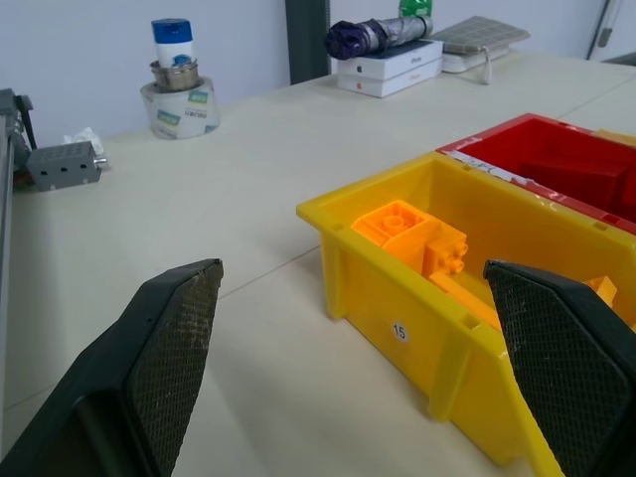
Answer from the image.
### Determine whether the spot at (378, 443) or the spot at (74, 390) is closer to the camera. Answer in JSON.
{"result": "spot at (74, 390)"}

### Which lies at the greater depth: the spot at (207, 122) or the spot at (171, 293)? Answer in JSON.
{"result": "spot at (207, 122)"}

### Distance, the spot at (171, 293) to the spot at (378, 443) in cm? Answer in JSON.
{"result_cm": 15.7}

### I'd like to know the distance between the spot at (212, 113) and the spot at (64, 206). (in cm) Answer in JSON.
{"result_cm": 21.9}

### How far away does the spot at (64, 206) sit from the point where this was shot in cm? Answer in JSON.
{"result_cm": 39.3}

